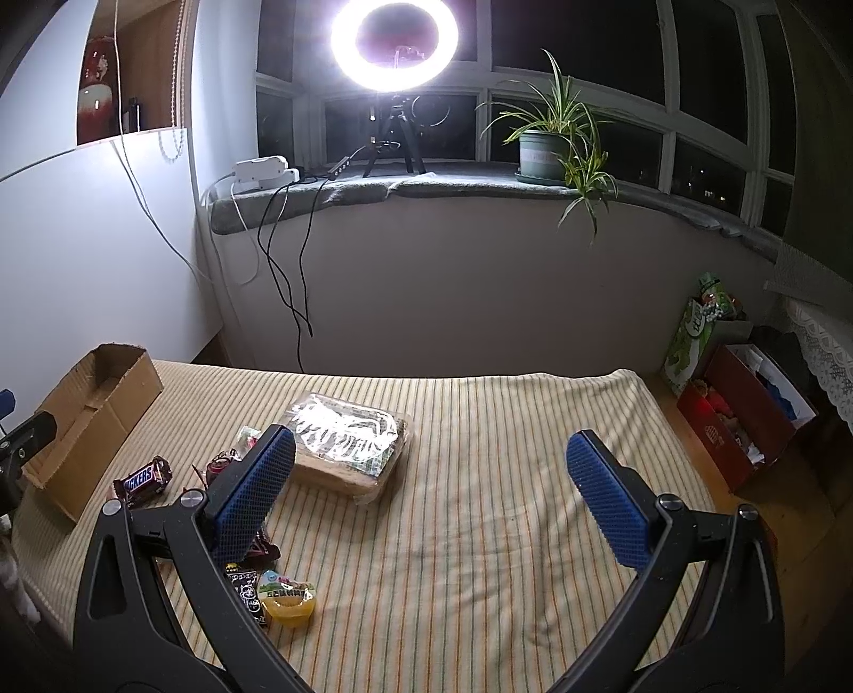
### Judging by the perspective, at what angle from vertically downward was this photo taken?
55°

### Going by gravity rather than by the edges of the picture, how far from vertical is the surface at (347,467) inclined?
87°

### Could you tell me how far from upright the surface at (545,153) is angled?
4°

